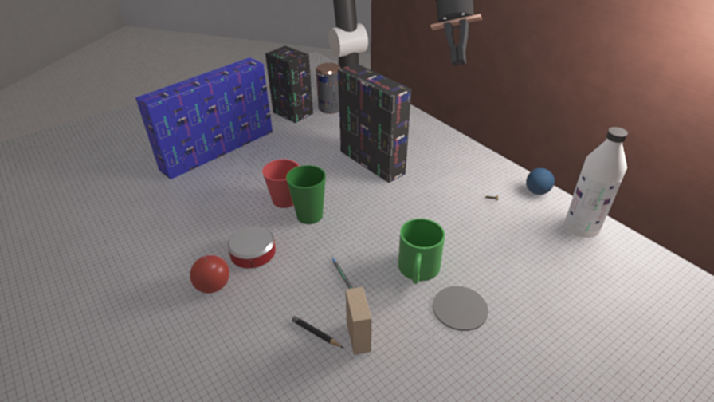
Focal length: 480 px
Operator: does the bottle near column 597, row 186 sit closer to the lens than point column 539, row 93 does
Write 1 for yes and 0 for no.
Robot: 1
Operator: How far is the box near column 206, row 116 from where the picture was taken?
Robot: Approximately 42.7 inches.
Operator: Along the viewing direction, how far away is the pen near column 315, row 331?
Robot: Approximately 30.0 inches.
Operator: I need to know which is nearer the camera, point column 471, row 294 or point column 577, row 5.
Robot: Point column 471, row 294.
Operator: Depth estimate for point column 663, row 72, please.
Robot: Approximately 40.2 inches.
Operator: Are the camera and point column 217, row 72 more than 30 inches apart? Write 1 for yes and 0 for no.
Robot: 1
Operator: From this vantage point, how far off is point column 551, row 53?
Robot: Approximately 47.9 inches.
